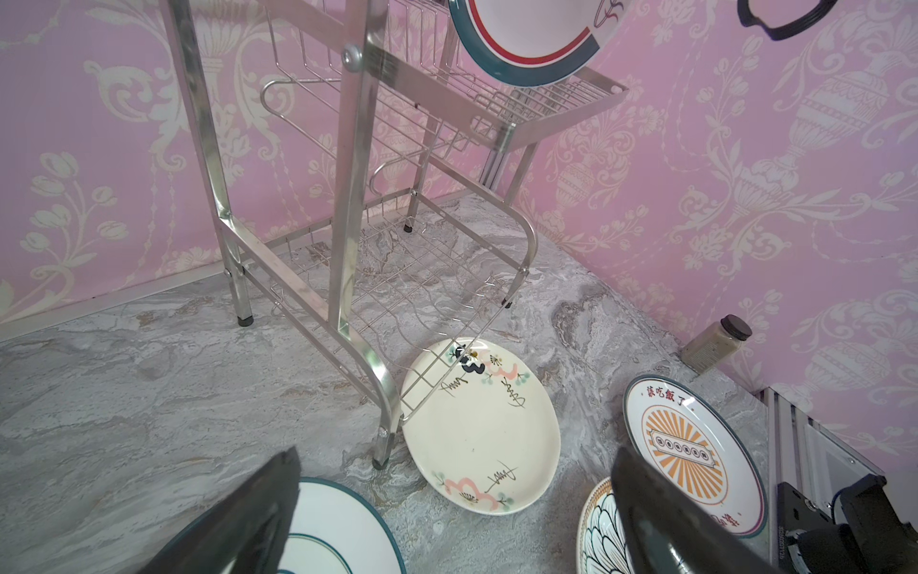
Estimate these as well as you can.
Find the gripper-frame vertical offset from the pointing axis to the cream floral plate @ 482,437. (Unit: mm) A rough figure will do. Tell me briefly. Move the gripper 241 millimeters down.
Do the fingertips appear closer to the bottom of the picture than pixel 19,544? No.
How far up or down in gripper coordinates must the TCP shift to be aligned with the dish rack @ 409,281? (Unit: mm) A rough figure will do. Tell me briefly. Move the gripper 149 millimeters down.
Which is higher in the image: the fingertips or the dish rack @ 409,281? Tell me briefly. In the image, the dish rack @ 409,281 appears higher than the fingertips.
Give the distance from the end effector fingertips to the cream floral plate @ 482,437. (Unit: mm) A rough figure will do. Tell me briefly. 318 millimeters, roughly.
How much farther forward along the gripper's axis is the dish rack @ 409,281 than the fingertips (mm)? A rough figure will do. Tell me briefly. Approx. 411 millimeters.
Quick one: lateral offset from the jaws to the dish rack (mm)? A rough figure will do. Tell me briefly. My estimate is 69 millimeters left.
